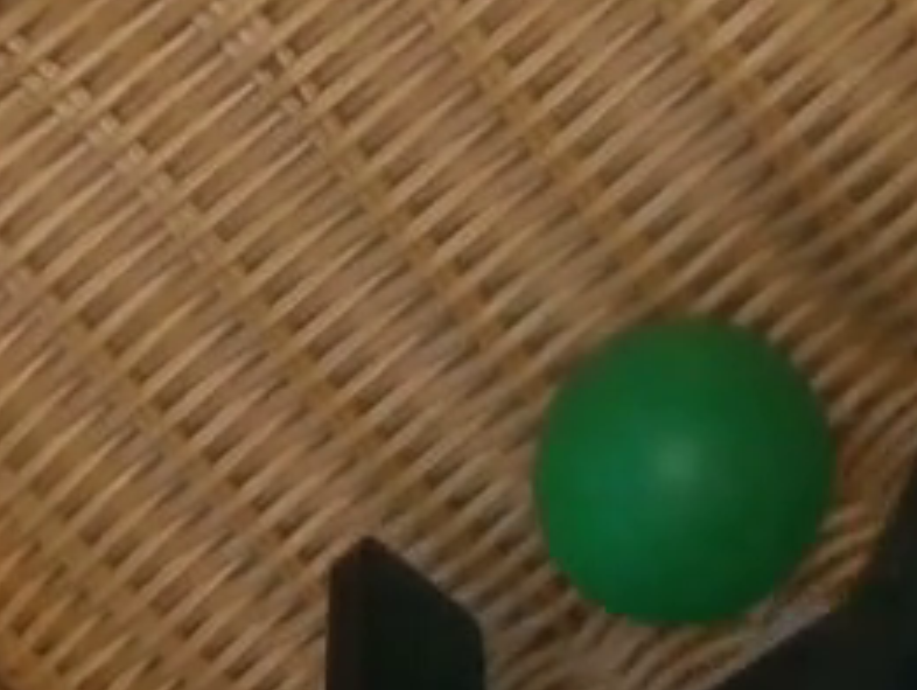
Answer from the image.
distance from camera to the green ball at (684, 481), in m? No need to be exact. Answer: 0.30
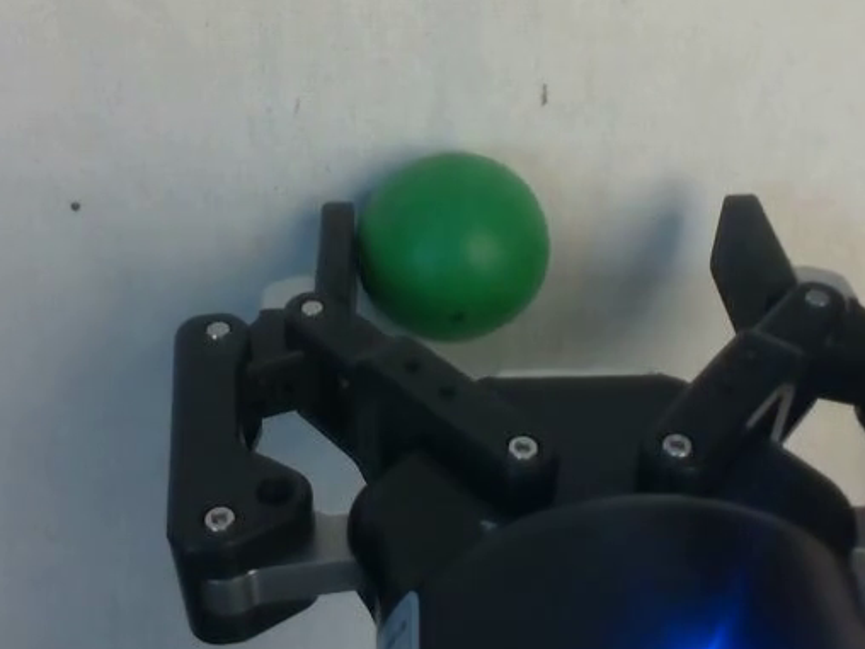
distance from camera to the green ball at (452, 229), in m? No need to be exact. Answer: 0.21
